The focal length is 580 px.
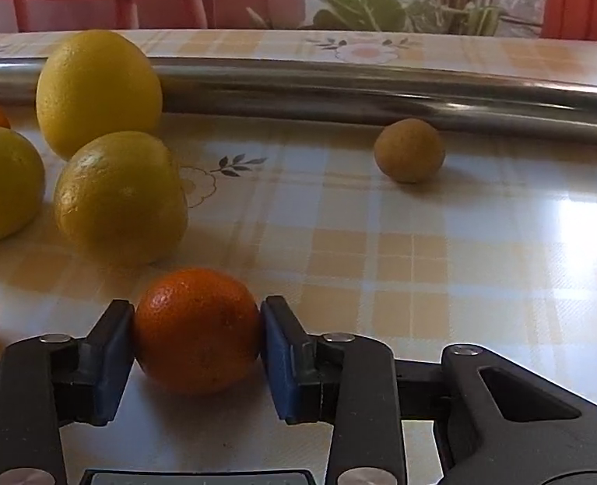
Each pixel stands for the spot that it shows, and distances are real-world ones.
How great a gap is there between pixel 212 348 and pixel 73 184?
7.9 cm

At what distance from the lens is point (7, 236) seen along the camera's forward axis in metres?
0.206

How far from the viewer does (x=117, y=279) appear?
0.196 meters

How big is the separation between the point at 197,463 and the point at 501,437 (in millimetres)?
97

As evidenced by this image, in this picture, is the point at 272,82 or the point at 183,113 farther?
the point at 183,113

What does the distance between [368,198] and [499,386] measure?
0.484 feet

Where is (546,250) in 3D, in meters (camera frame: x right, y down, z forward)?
(0.092, 0.005, 0.203)

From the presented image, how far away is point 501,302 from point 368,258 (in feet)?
0.161

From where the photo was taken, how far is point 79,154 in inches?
7.08

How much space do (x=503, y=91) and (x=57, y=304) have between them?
0.204 metres

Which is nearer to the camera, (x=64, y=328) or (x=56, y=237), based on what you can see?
(x=64, y=328)

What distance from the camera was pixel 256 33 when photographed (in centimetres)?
37.4

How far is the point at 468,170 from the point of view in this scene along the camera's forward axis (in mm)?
241

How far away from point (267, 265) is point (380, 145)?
69 millimetres

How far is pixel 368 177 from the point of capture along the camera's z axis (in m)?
0.239

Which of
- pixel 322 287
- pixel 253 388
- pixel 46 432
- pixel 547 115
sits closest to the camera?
pixel 46 432

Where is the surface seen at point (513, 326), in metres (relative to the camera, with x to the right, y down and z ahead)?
(0.069, 0.028, 0.177)

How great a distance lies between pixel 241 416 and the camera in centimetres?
15.7

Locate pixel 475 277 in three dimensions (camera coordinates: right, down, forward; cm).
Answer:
(6.1, 1.3, 19.5)

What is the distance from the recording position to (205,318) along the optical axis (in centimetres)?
12.8

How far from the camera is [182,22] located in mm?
683

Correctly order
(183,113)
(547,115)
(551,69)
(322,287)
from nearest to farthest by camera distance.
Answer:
(322,287) < (547,115) < (183,113) < (551,69)

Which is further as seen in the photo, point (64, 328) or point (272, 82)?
point (272, 82)
